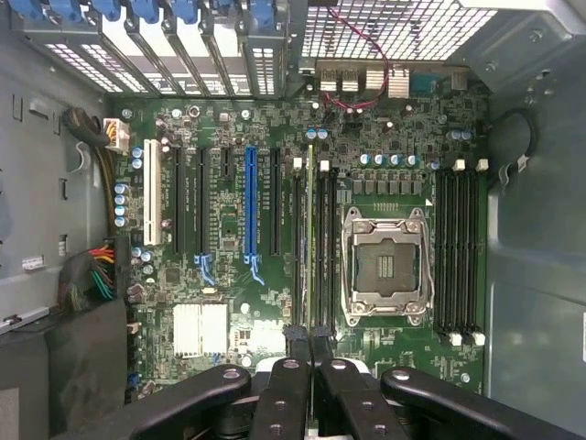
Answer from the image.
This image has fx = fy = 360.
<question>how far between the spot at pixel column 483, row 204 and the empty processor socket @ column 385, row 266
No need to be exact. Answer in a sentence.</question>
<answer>Measured point to point, the spot at pixel column 483, row 204 and the empty processor socket @ column 385, row 266 are 0.10 m apart.</answer>
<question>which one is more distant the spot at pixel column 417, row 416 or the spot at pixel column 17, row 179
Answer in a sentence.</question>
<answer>Of the spot at pixel column 417, row 416 and the spot at pixel column 17, row 179, the one farther from the camera is the spot at pixel column 17, row 179.</answer>
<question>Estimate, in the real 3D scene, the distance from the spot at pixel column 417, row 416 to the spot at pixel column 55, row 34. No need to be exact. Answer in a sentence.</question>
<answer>The spot at pixel column 417, row 416 and the spot at pixel column 55, row 34 sit about 0.25 m from each other.</answer>
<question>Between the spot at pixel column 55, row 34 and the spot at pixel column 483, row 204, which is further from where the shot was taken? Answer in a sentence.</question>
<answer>Between the spot at pixel column 55, row 34 and the spot at pixel column 483, row 204, the one that lies farther from the camera is the spot at pixel column 483, row 204.</answer>
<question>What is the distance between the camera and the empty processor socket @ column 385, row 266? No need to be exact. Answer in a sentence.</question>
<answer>The empty processor socket @ column 385, row 266 has a depth from the camera of 0.31 m.</answer>
